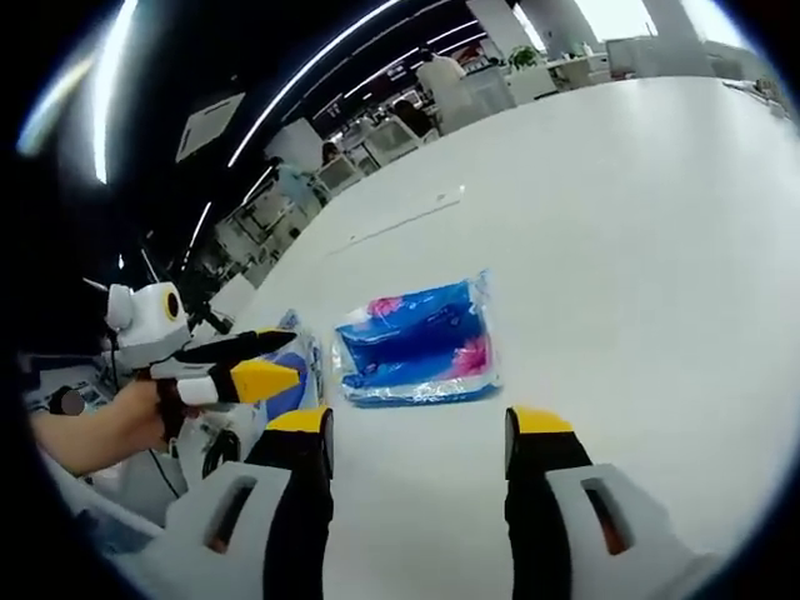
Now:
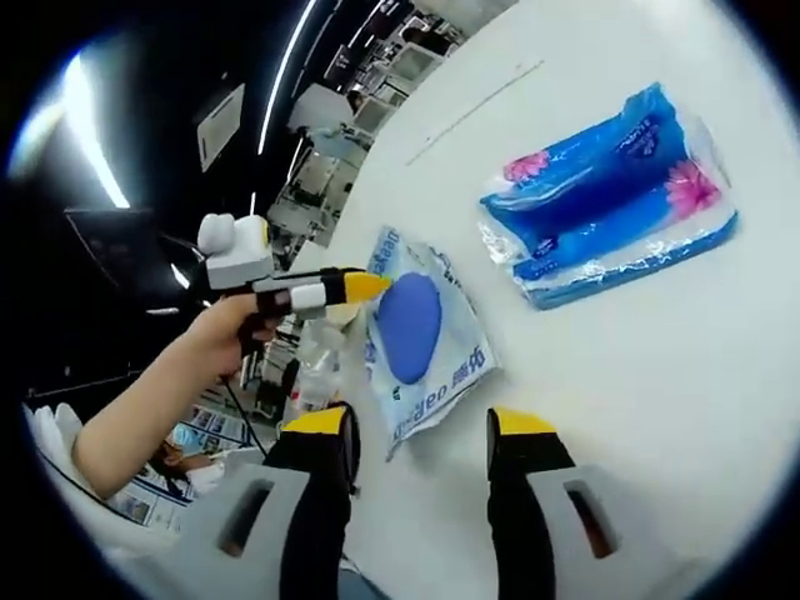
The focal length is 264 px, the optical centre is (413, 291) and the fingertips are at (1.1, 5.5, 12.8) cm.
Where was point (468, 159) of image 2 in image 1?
[364, 276]
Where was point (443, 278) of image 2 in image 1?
[309, 366]
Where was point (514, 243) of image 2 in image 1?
[349, 361]
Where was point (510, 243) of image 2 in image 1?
[347, 360]
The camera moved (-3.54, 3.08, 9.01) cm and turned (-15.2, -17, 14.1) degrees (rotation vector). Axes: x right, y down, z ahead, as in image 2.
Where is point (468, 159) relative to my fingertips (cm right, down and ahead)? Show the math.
In image 1: (364, 276)
Lens distortion: too large to triangulate
Estimated depth ≈ 25.3 cm
Right of the camera ≈ 5.8 cm
Down from the camera ≈ -14.2 cm
Offset = (right, down, depth) - fingertips = (5.8, -14.2, 25.3) - (1.1, 5.5, 12.8) = (4.7, -19.7, 12.5) cm
Would closing now pinch that exact spot? no
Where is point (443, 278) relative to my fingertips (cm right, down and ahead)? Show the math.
In image 1: (309, 366)
Lens distortion: too large to triangulate
Estimated depth ≈ 19.1 cm
Right of the camera = (x - centre x) · depth / focal length = (443 - 413) · 19.1 / 264 = 2.2 cm
Down from the camera = (y - centre y) · depth / focal length = (278 - 291) · 19.1 / 264 = -0.9 cm
Offset = (right, down, depth) - fingertips = (2.2, -0.9, 19.1) - (1.1, 5.5, 12.8) = (1.1, -6.4, 6.3) cm
Would closing now pinch that exact spot? no
